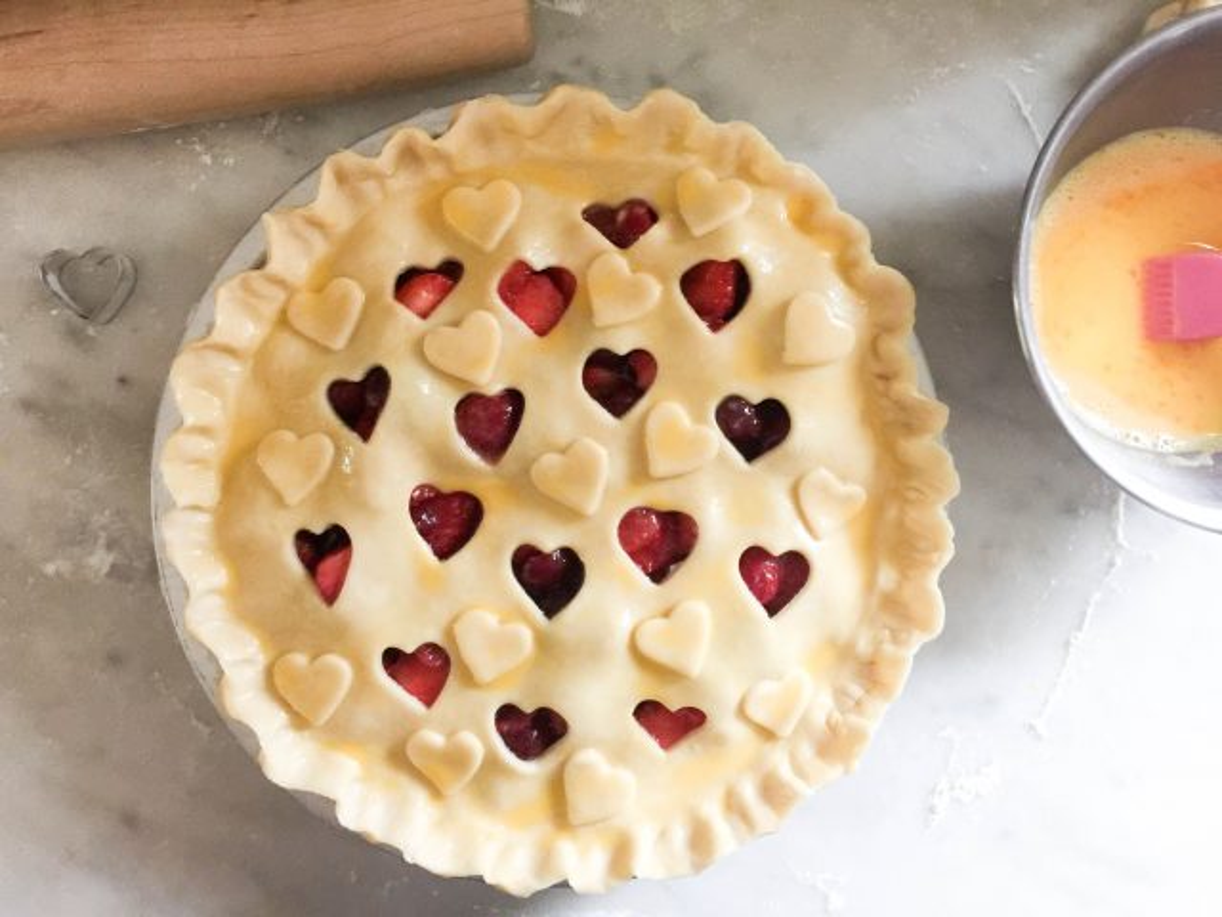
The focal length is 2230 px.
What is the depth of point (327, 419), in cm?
69.1
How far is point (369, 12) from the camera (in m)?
0.732
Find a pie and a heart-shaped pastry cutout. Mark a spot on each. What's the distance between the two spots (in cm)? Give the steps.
Pie: at (562, 490), depth ~ 68.3 cm
Heart-shaped pastry cutout: at (482, 211), depth ~ 69.7 cm
Offset across the image ~ 9.1 cm
Depth offset = 69.7 - 68.3 = 1.4 cm
Distance = sqrt(offset across the image**2 + depth offset**2) = sqrt(9.1**2 + 1.4**2) = 9.2 cm
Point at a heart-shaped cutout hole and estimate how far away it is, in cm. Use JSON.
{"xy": [537, 295], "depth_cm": 69.9}
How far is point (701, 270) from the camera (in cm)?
70.1
